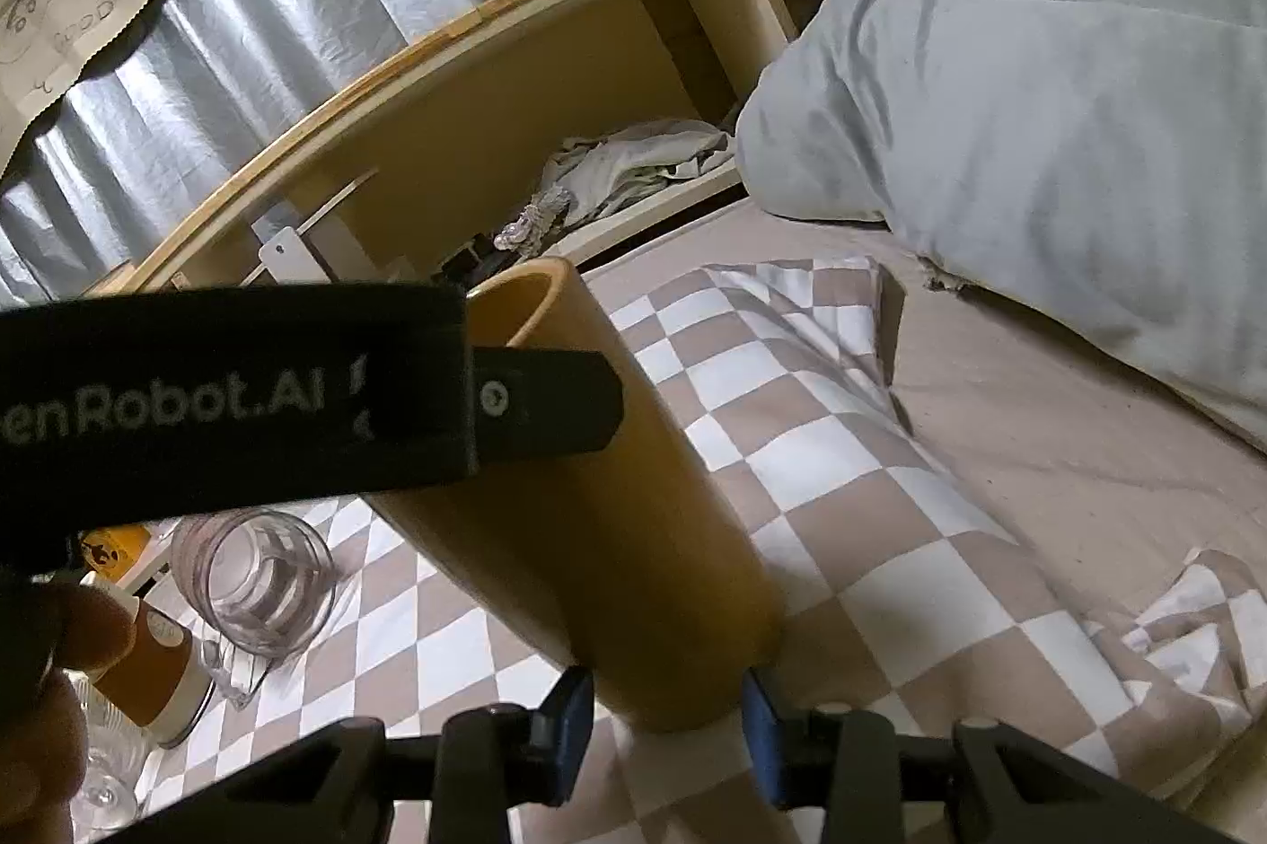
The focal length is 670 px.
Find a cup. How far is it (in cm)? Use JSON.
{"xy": [602, 519], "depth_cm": 12.6}
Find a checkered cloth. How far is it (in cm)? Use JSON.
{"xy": [846, 465], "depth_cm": 23.0}
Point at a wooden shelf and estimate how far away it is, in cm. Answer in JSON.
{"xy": [442, 151], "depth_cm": 76.0}
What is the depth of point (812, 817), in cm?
15.5
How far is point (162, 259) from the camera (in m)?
0.52
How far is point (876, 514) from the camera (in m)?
0.21
